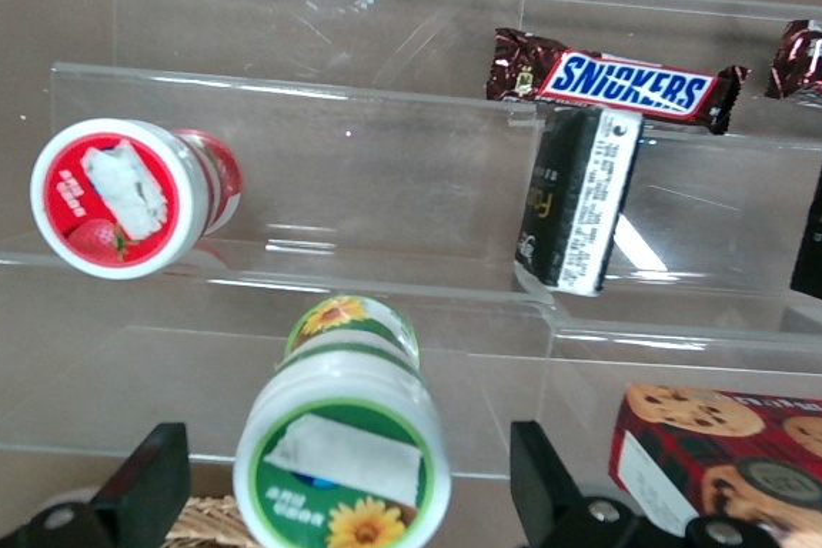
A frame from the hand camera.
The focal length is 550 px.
the small white green-labelled gum bottle at column 340, row 467 depth (from camera) (cm) ... 13.2
